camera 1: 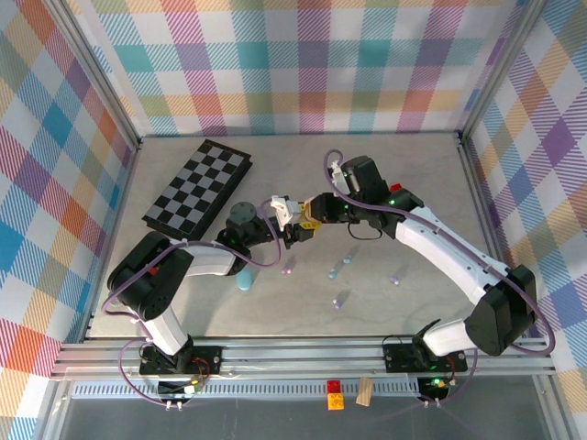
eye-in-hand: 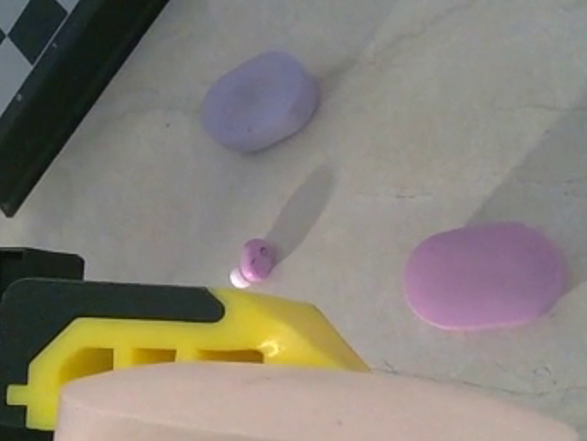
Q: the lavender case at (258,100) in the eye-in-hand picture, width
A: ~0.059 metres
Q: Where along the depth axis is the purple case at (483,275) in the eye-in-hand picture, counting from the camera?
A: ~0.261 metres
